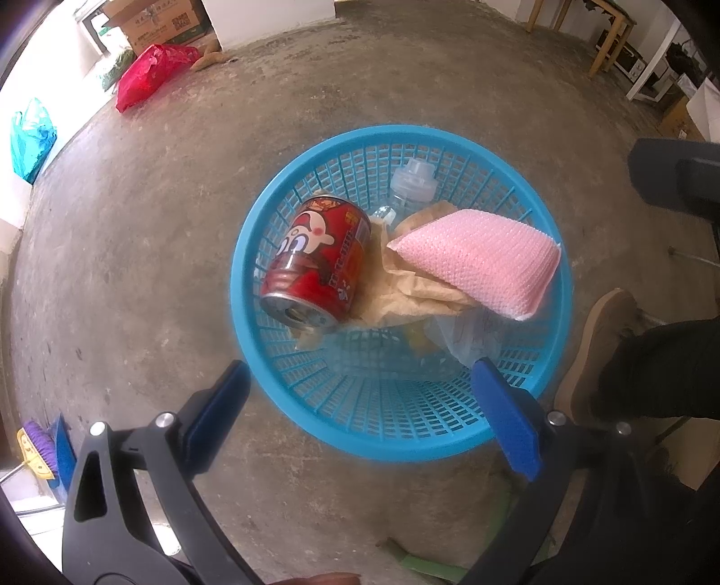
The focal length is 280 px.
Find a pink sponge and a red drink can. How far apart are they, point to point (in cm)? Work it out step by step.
Pink sponge: pixel (496, 258), depth ≈ 15.0 cm
Red drink can: pixel (308, 287), depth ≈ 16.5 cm
Offset in the image plane ≈ 11.2 cm
Depth offset = 16.5 - 15.0 = 1.5 cm
Total distance = sqrt(offset in the image plane^2 + depth offset^2) = sqrt(11.2^2 + 1.5^2) = 11.3 cm
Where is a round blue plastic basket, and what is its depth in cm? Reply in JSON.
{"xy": [361, 393], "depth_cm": 23.1}
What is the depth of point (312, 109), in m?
0.480
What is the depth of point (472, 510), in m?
0.301
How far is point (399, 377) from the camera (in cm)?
26.3
